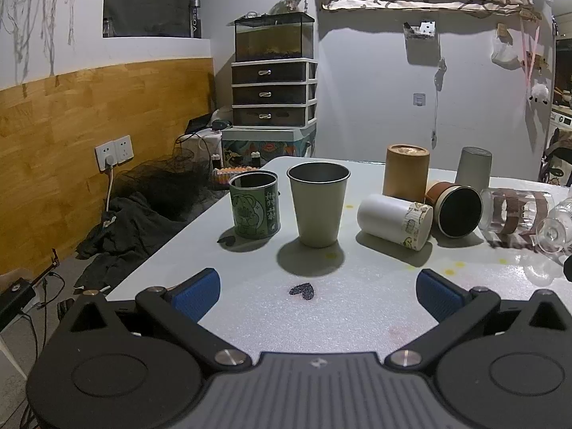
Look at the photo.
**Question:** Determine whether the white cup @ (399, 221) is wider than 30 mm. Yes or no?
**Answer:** yes

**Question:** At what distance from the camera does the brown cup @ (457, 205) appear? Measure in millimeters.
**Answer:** 402

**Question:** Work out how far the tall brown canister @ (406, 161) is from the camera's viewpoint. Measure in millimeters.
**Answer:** 408

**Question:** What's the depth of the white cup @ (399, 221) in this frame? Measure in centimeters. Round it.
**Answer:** 37

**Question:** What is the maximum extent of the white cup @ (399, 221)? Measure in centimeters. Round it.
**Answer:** 10

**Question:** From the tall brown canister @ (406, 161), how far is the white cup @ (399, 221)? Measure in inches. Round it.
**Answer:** 4

